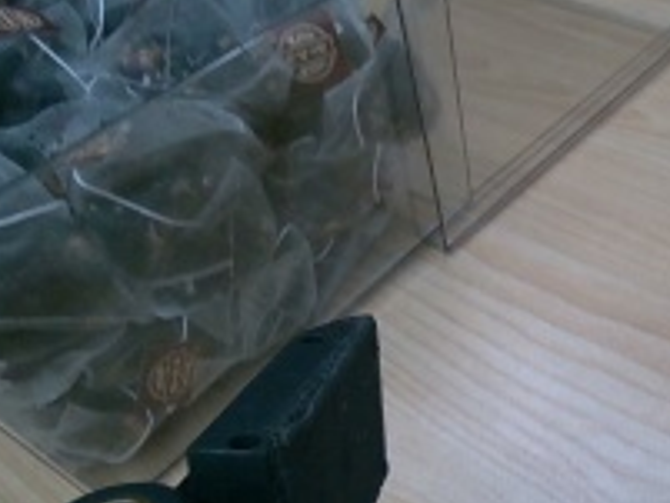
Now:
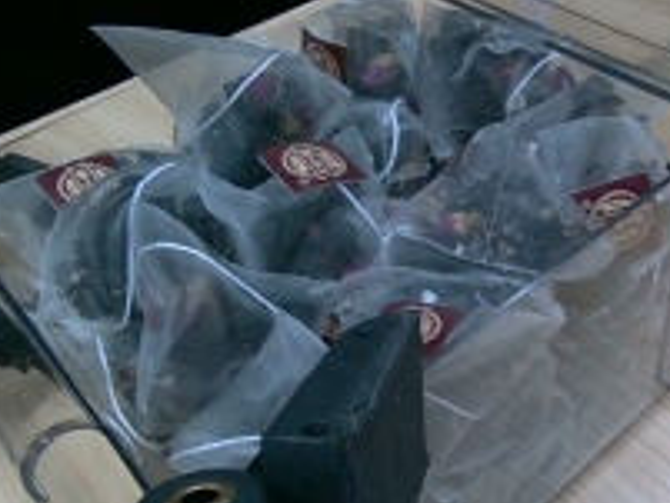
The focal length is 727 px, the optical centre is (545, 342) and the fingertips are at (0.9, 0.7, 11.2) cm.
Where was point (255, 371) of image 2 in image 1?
out of view
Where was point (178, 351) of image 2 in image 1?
out of view
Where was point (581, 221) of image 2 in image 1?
[266, 52]
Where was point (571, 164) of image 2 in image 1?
[249, 1]
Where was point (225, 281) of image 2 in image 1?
out of view
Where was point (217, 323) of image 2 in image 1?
out of view
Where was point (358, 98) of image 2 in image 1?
out of view
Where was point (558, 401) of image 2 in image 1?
[288, 239]
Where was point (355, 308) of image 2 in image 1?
[61, 150]
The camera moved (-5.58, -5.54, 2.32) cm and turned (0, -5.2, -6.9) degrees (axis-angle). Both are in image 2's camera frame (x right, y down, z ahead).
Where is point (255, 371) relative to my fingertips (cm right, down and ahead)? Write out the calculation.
Same point in image 1: out of view, so can't triangulate
Depth by eye ≈ 15.1 cm
Right of the camera = (x - centre x) * depth / focal length = (255 - 545) * 15.1 / 727 = -6.0 cm
Down from the camera = (y - centre y) * depth / focal length = (371 - 342) * 15.1 / 727 = 0.6 cm
From the fingertips = (right, down, depth) - fingertips = (-6.0, 0.6, 15.1) - (0.9, 0.7, 11.2) = (-6.9, -0.1, 3.9) cm
Would closing now pinch that exact spot? no
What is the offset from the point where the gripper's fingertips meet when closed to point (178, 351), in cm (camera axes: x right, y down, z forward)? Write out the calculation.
Same point in image 1: out of view, so can't triangulate
Depth by eye ≈ 15.5 cm
Right of the camera = (x - centre x) * depth / focal length = (178 - 545) * 15.5 / 727 = -7.8 cm
Down from the camera = (y - centre y) * depth / focal length = (351 - 342) * 15.5 / 727 = 0.2 cm
From the fingertips = (right, down, depth) - fingertips = (-7.8, 0.2, 15.5) - (0.9, 0.7, 11.2) = (-8.7, -0.5, 4.3) cm
Would closing now pinch that exact spot? no
